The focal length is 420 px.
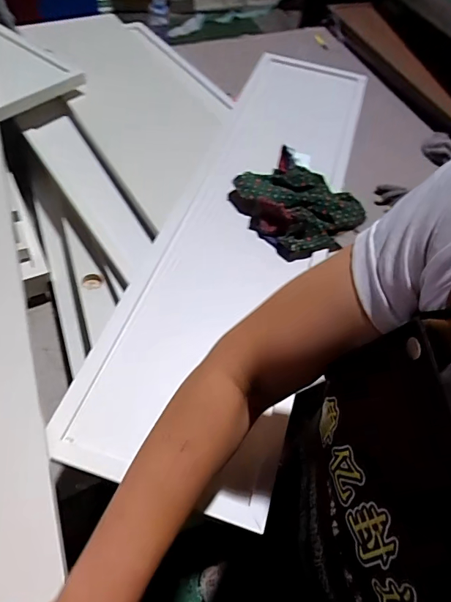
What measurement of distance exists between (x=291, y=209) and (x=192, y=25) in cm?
236.4

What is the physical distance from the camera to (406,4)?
1266 mm

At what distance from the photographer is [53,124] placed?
812 millimetres

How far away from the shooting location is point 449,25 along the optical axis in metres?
1.233

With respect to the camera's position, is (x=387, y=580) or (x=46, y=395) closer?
(x=387, y=580)

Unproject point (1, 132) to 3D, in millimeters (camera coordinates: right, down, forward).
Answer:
(-397, -300, 754)

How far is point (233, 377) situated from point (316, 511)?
5.18 inches

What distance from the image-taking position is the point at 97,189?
794 millimetres

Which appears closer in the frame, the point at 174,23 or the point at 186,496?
the point at 186,496

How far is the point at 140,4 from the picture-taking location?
2.243m

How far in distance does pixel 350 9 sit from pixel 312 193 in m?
1.073

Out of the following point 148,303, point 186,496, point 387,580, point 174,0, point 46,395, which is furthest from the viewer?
point 174,0

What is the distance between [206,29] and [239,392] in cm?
270.2

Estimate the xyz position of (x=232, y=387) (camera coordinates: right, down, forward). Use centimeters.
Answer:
(0.6, 7.2, 35.3)

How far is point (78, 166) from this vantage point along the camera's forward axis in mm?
812

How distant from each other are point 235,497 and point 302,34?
55.10 inches

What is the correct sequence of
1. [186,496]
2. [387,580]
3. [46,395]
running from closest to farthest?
1. [387,580]
2. [186,496]
3. [46,395]

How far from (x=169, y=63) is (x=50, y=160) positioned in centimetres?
36.0

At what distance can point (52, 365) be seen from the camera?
696 mm

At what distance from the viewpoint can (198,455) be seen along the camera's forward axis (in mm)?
342

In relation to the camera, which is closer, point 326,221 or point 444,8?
point 326,221

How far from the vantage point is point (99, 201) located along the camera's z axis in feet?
2.558

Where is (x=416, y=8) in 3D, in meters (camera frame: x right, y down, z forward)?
(0.566, -0.869, 1.261)
